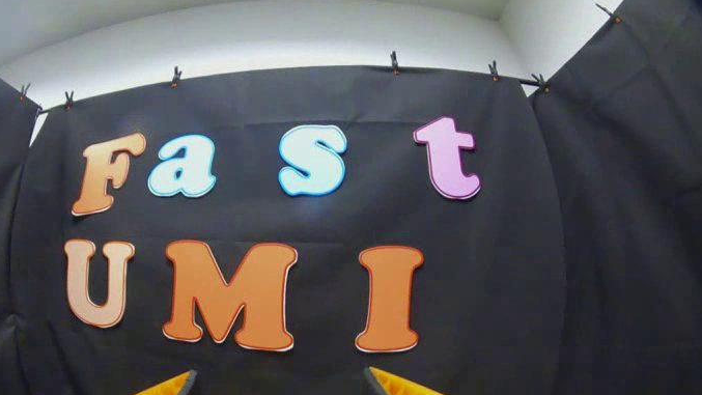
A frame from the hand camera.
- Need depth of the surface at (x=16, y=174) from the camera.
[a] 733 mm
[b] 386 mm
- a
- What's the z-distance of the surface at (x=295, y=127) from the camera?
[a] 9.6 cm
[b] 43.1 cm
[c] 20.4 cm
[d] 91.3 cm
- d
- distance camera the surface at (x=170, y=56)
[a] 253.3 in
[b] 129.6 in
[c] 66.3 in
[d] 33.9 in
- c
